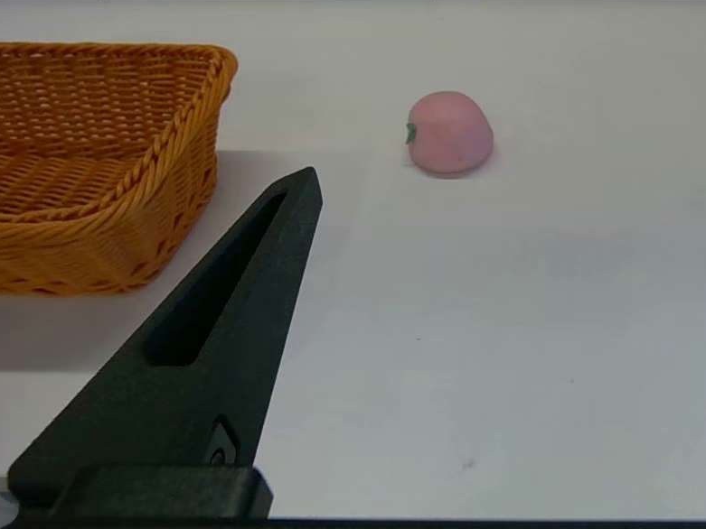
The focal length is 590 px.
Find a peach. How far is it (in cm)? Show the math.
Position in the image: (448, 132)
Endpoints: (450, 91), (450, 178)
Apparent size = 178 - 91 = 87 px
Real size ≈ 6.5 cm
Distance = focal length × real size / apparent size = 590 × 6.5 / 87 = 44.1 cm
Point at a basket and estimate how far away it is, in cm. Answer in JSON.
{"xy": [44, 158], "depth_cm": 44.8}
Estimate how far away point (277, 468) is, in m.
0.28
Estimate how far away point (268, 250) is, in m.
0.10
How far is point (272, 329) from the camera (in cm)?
9.8
